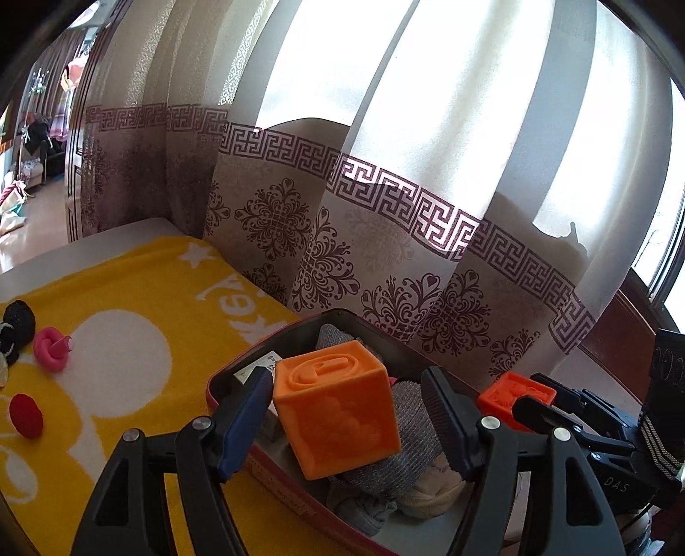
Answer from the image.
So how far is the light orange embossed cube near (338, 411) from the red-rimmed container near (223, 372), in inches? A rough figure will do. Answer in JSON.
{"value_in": 4}

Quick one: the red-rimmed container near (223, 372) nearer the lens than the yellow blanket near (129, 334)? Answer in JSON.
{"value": true}

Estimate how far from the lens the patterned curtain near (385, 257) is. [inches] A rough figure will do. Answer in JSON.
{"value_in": 11}

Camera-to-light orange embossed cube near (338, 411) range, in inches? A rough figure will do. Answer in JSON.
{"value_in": 4}

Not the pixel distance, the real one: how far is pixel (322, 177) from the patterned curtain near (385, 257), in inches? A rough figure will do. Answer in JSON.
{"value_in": 7}

